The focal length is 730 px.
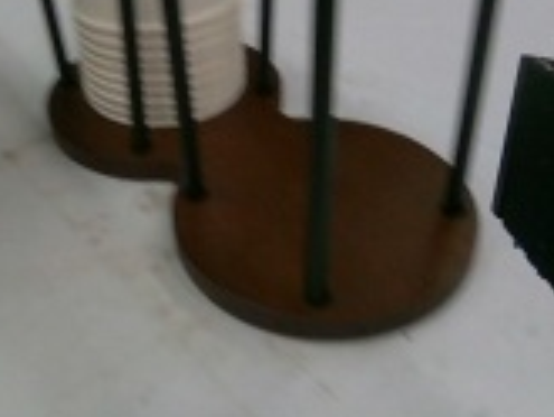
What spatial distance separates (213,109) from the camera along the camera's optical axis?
0.307m

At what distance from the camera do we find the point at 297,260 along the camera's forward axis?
0.808ft

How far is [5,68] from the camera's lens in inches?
14.11

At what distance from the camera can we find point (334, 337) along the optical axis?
0.773 ft

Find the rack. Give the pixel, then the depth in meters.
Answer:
(327, 226), 0.214 meters

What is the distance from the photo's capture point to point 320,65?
0.601ft

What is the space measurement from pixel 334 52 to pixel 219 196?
3.93 inches

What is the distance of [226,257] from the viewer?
247 mm

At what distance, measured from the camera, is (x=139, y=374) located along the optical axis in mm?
225

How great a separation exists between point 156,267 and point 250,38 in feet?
0.559

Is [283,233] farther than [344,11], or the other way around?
[344,11]

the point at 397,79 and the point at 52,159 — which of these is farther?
the point at 397,79

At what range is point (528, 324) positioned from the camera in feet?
0.804

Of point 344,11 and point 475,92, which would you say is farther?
point 344,11

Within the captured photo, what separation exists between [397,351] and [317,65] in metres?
0.098

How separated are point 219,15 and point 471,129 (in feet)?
0.347

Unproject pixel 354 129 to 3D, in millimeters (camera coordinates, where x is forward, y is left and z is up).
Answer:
(303, -30, 32)

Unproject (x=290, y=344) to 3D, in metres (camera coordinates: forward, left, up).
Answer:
(0.236, -0.003, -0.042)
